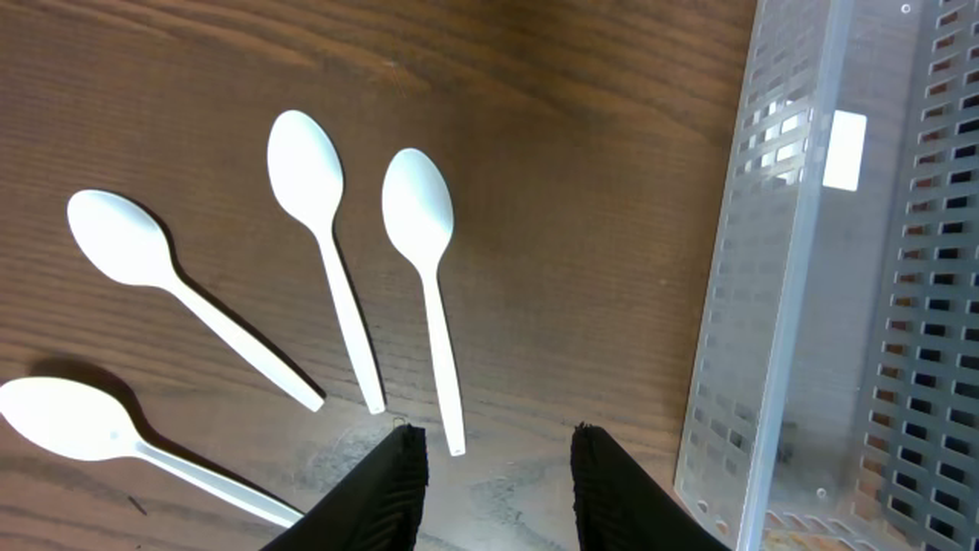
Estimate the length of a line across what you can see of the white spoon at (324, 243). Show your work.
Actual size ≈ 17.0 cm
Endpoints: (287, 111), (373, 411)
Apparent size = √((373 − 287)² + (411 − 111)²) = 312 px
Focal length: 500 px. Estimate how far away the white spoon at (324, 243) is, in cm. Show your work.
Depth = focal length × actual size ÷ apparent size = 500 × 17.0 ÷ 312 = 27.2 cm
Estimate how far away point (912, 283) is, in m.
0.28
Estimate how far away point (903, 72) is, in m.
0.30
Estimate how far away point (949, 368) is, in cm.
25.2
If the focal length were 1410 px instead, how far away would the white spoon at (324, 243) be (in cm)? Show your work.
Depth = focal length × actual size ÷ apparent size = 1410 × 17.0 ÷ 312 = 76.8 cm
